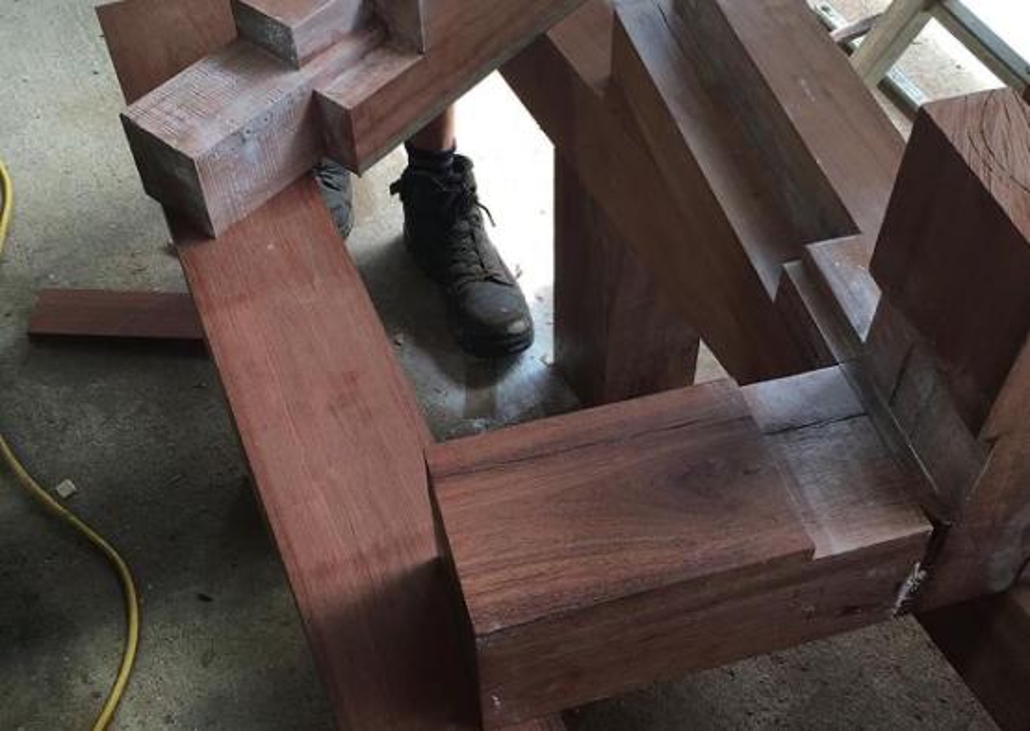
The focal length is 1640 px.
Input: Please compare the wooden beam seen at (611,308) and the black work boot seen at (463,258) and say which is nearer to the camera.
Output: the wooden beam
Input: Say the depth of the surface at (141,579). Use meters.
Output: 2.09 m
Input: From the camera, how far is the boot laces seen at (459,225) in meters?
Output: 2.40 m
